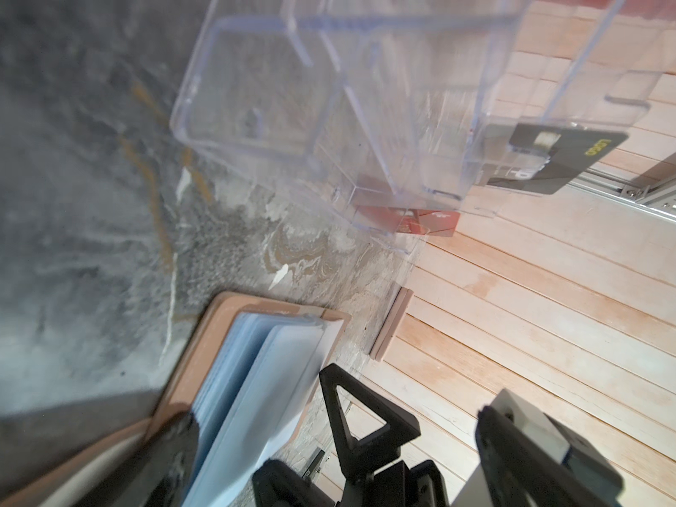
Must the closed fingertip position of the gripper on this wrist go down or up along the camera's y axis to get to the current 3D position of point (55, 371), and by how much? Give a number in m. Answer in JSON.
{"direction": "up", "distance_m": 0.031}

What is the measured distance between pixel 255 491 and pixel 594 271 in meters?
0.836

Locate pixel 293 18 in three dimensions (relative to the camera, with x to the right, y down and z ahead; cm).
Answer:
(-1.1, -5.5, 7.3)

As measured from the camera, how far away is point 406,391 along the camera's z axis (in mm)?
757

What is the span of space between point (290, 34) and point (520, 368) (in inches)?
32.53

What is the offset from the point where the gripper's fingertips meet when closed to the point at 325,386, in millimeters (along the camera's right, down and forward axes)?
(-7, 39, 115)

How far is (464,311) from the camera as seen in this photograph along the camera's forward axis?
0.735 meters

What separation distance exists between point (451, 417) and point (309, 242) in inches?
30.38

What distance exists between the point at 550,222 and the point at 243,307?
815mm

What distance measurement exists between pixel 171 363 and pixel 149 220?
45 mm

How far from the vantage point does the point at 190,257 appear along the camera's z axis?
7.5 centimetres

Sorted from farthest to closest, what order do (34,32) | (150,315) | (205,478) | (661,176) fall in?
(661,176) > (205,478) > (150,315) > (34,32)

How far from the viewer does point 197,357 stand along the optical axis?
8.9 cm

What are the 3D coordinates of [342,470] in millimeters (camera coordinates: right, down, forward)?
(4, 153, 209)

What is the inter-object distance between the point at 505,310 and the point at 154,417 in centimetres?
78.9

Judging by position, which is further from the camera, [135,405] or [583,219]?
[583,219]

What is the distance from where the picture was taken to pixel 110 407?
71 millimetres

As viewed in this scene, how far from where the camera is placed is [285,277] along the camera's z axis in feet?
0.414

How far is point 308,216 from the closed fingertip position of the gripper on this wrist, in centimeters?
7.5

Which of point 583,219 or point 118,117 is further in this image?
point 583,219

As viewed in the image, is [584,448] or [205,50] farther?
[584,448]

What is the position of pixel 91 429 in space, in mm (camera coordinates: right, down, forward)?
(-61, 41, 68)

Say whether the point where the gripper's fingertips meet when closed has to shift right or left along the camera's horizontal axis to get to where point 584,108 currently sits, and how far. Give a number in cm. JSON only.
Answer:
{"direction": "right", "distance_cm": 9.6}

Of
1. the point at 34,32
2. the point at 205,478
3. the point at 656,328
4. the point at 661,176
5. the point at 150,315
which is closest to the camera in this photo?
the point at 34,32

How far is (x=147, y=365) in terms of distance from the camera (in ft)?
0.251

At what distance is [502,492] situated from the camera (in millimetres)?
79

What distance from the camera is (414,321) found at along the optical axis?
30.21 inches
